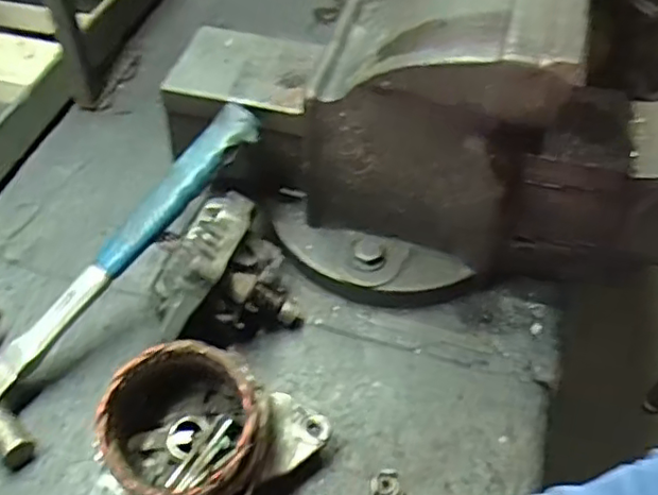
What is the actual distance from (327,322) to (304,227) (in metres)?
0.097

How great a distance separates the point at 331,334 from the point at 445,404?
117 millimetres

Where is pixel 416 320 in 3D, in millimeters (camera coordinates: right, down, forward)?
(80, 67, 605)

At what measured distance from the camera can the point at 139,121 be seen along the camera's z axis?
0.822 m

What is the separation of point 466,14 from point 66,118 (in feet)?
1.705

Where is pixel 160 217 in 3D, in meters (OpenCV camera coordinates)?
(-0.139, -0.025, 0.539)

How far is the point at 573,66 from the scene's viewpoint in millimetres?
403

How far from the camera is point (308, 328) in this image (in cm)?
60.3

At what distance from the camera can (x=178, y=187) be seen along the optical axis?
21.33 inches

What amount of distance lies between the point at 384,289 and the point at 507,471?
7.14 inches

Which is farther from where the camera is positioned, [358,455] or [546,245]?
[546,245]

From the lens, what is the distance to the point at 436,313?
614 mm

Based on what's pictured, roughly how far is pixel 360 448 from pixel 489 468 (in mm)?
103

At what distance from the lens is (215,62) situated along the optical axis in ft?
1.949

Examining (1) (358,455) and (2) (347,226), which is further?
(2) (347,226)

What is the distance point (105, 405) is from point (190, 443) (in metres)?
0.084

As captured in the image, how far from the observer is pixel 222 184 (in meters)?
0.665

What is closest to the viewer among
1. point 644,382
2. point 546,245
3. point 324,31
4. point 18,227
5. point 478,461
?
point 478,461

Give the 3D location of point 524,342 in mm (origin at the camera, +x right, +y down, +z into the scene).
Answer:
(175, 85, 593)

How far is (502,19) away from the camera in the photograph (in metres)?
0.445

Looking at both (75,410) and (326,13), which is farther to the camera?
(326,13)

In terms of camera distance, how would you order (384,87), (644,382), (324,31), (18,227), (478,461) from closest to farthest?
(384,87) → (478,461) → (18,227) → (644,382) → (324,31)

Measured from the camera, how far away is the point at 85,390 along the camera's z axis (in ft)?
1.848
